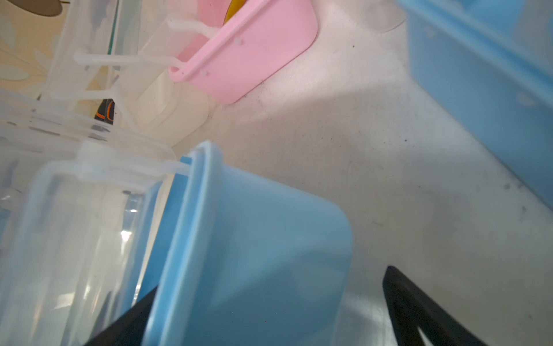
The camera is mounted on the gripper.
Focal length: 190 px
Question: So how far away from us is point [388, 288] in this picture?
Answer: 9.3 centimetres

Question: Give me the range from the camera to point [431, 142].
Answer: 12.8 centimetres

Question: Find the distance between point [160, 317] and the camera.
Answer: 6.2 centimetres

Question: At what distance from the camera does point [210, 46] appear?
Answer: 17.3 centimetres

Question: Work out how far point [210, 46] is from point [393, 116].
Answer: 16.3 centimetres

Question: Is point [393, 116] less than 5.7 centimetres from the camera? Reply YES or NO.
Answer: NO

